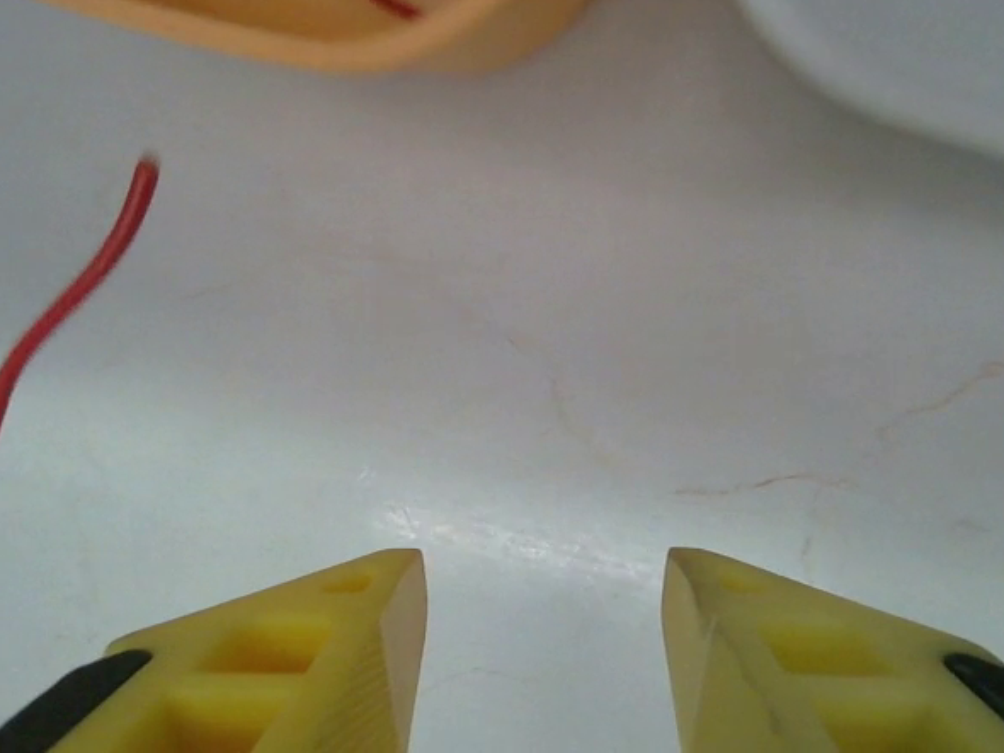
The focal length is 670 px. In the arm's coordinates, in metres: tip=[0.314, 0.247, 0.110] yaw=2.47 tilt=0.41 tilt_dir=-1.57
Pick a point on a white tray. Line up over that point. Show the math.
White tray: pixel (945, 36)
Where the gripper would land: (635, 416)
Error right in the image ≈ 0.068 m
Error up in the image ≈ 0.093 m
Image right, in the arm's axes = (cos(yaw), sin(yaw)) = (cos(2.47), sin(2.47)) = (-0.783, 0.622)
Image up, in the arm's axes = (-sin(yaw), cos(yaw)) = (-0.622, -0.783)
Move = error right × image right + error up × image up = 0.068 × (-0.783, 0.622) + 0.093 × (-0.622, -0.783) = (-0.111, -0.031) m
Target = tip + move = (0.314, 0.247) + (-0.111, -0.031) = (0.203, 0.216) m
Distance to move = √((-0.111)² + (-0.031)²) = 0.115 m
Lined up to begin with (within 0.02 m)? 0.115 ≥ 0.02, so no
